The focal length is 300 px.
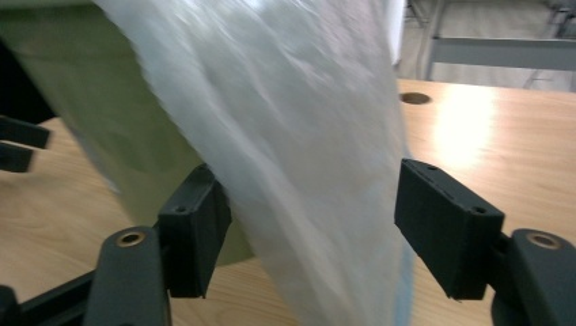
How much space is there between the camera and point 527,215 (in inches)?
9.98

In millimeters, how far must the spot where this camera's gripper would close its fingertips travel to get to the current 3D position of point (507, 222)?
228

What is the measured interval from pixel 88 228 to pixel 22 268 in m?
0.053

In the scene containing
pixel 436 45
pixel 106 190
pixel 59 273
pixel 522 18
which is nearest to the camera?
pixel 59 273

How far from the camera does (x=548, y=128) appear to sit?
368 millimetres

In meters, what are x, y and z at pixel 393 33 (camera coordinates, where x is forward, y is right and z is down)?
(1.963, 0.707, -0.863)

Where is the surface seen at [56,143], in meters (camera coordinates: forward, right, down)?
(0.426, -0.336, -0.028)

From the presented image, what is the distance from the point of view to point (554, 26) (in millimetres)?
3081

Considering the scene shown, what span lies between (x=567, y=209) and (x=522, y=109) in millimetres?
215

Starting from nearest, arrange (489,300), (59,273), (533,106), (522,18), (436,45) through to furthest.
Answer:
1. (489,300)
2. (59,273)
3. (533,106)
4. (436,45)
5. (522,18)

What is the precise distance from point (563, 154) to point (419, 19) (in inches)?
170.51

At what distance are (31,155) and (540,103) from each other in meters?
0.670

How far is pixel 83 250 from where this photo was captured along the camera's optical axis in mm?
256

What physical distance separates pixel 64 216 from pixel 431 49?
190.4 cm

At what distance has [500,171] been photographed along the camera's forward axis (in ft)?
0.997

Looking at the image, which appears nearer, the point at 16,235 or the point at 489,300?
the point at 489,300

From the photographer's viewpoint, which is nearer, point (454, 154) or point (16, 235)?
point (16, 235)

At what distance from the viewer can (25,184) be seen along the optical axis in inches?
13.59

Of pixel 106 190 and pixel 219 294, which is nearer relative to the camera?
pixel 219 294

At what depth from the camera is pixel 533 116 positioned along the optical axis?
397 mm

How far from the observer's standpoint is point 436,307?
195mm

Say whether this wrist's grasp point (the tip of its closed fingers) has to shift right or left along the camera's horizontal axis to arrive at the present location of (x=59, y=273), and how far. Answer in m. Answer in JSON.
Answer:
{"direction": "left", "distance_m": 0.194}

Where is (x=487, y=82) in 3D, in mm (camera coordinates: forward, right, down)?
(2061, 1403, -565)

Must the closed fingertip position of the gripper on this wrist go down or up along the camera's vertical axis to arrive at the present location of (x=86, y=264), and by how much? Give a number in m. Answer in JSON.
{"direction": "down", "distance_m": 0.078}

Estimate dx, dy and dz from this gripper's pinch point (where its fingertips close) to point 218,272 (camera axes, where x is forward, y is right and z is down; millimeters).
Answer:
(116, -63, 79)

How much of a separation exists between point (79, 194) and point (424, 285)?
0.348 meters

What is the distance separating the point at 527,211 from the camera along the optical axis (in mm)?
257
